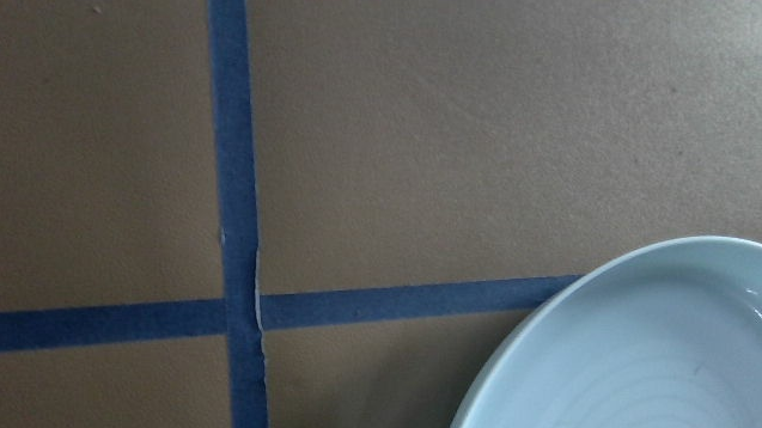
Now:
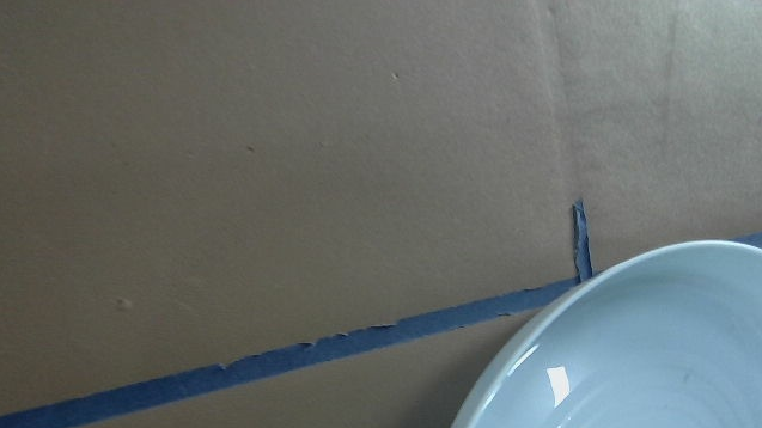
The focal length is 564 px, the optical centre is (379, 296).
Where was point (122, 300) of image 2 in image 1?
out of view
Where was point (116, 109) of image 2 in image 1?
out of view
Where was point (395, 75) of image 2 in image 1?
out of view
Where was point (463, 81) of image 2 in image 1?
out of view
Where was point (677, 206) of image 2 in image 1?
out of view
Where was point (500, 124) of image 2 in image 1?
out of view
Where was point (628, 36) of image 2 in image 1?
out of view
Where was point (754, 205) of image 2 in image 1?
out of view
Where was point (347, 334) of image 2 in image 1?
out of view
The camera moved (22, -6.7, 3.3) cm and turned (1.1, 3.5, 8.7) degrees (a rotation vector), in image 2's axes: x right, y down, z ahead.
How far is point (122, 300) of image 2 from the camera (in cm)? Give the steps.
Match in image 1: out of view, so can't triangulate
Estimated depth ~ 19.4 cm
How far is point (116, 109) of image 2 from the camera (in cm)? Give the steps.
Match in image 1: out of view, so can't triangulate
Estimated depth ~ 19.3 cm
